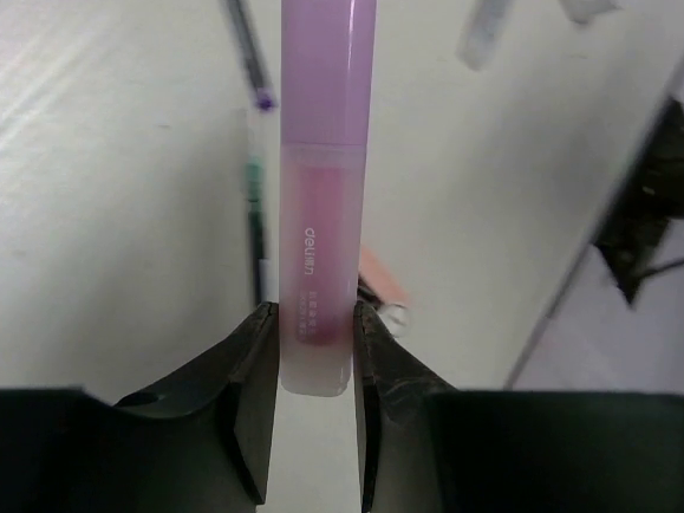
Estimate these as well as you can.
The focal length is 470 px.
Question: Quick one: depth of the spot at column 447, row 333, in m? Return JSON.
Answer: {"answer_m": 0.361}

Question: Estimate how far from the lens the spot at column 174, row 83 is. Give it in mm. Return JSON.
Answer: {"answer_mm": 233}

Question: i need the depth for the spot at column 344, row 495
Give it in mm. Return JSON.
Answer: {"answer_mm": 322}

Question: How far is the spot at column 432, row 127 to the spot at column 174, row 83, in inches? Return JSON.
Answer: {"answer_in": 7.0}

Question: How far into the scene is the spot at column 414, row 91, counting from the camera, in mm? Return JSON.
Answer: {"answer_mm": 318}

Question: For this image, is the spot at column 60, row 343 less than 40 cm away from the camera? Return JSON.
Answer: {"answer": true}

